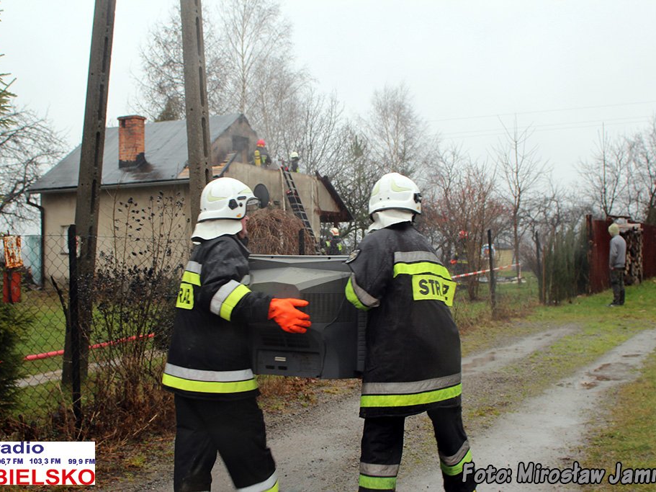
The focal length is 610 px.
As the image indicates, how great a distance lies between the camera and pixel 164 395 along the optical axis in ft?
17.3

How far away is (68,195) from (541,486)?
783 inches

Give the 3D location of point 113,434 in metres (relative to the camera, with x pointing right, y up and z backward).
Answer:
(-1.70, -1.49, -4.78)

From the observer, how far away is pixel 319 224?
60.8 ft

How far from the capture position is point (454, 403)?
3347 mm

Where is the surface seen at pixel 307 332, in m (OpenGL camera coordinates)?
(-0.11, -0.45, -3.19)

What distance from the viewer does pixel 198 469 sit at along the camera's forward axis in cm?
317

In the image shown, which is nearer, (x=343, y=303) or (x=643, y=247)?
(x=343, y=303)

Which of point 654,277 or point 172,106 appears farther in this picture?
point 172,106

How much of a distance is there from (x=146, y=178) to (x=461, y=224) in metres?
9.34

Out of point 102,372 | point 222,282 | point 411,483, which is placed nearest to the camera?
point 222,282

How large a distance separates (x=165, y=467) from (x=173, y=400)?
34.7 inches

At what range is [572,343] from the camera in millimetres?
9751

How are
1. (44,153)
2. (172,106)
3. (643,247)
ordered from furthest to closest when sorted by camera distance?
(172,106), (44,153), (643,247)

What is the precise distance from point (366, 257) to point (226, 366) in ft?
3.06

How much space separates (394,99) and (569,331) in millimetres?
27312

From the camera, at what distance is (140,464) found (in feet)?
14.8

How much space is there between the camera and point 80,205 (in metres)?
6.09

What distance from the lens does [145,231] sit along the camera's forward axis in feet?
43.4

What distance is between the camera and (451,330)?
334 centimetres

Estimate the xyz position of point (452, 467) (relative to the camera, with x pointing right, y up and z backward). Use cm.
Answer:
(69, -123, -339)

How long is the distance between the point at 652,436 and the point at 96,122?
573 cm
